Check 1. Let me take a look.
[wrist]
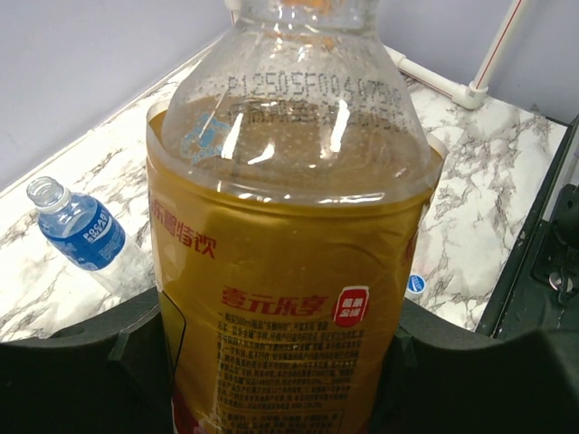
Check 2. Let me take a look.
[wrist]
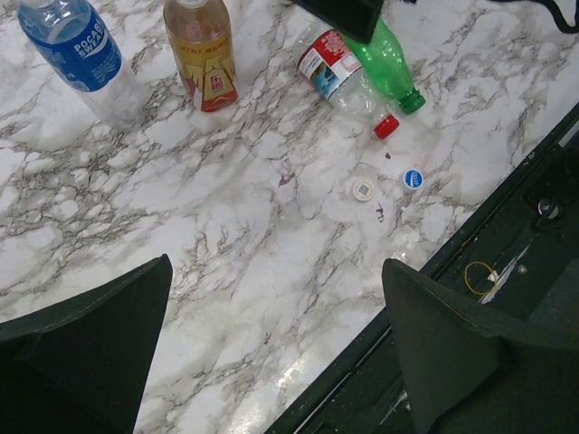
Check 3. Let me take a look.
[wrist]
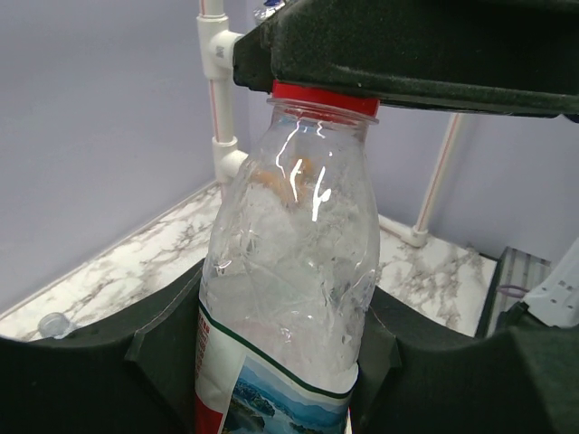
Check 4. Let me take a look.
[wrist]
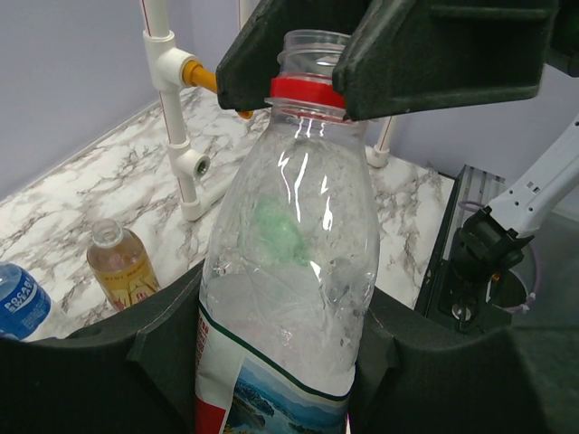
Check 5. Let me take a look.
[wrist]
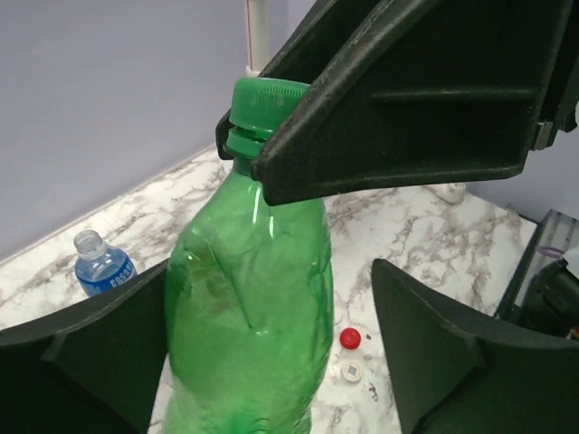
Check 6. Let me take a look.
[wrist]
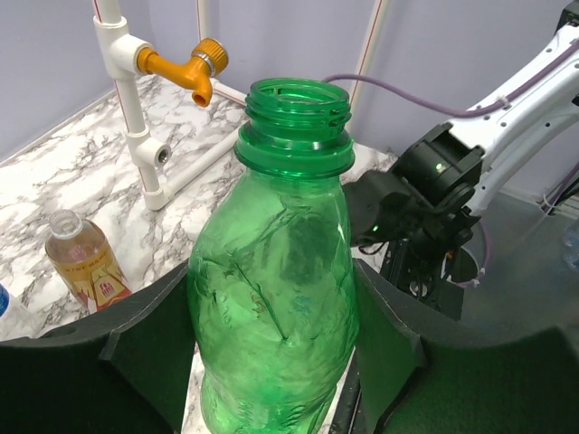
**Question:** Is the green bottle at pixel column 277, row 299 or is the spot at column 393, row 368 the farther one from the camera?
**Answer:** the green bottle at pixel column 277, row 299

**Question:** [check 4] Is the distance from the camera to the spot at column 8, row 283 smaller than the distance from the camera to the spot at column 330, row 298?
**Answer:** nope

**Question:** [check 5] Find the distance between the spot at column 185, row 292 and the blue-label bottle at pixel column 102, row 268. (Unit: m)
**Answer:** 0.356m

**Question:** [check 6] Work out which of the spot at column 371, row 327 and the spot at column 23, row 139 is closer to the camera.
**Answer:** the spot at column 371, row 327

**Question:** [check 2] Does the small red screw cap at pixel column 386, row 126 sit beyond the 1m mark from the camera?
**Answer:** nope

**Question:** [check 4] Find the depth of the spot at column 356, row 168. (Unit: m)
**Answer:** 0.095m

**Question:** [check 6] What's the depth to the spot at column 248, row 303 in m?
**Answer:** 0.108m

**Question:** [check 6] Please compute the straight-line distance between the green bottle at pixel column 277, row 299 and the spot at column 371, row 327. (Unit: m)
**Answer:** 0.029m

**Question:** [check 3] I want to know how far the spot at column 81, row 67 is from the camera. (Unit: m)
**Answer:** 0.589m

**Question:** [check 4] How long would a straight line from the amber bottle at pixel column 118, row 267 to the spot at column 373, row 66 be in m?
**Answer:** 0.399m

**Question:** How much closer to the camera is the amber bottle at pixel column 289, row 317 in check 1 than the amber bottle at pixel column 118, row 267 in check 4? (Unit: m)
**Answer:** 0.342m

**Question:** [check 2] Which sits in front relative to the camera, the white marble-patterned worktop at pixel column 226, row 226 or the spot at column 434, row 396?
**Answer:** the spot at column 434, row 396

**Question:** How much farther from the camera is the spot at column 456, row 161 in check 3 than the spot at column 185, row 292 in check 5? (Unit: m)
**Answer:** 0.660m

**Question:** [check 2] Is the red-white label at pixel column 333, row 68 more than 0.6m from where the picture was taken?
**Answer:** nope

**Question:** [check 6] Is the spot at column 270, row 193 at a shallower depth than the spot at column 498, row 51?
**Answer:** yep

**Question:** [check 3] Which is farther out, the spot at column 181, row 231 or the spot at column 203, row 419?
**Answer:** the spot at column 181, row 231

